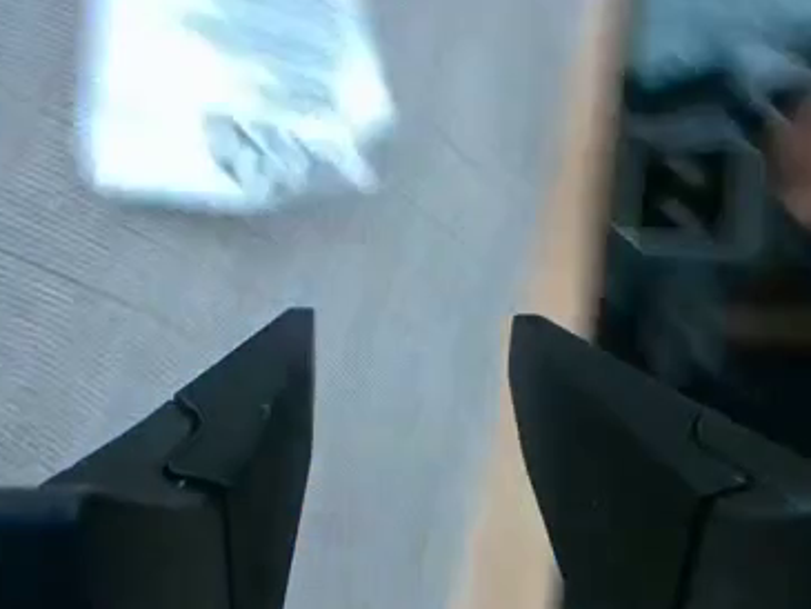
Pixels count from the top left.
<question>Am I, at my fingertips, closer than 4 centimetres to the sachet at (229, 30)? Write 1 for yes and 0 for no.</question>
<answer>0</answer>
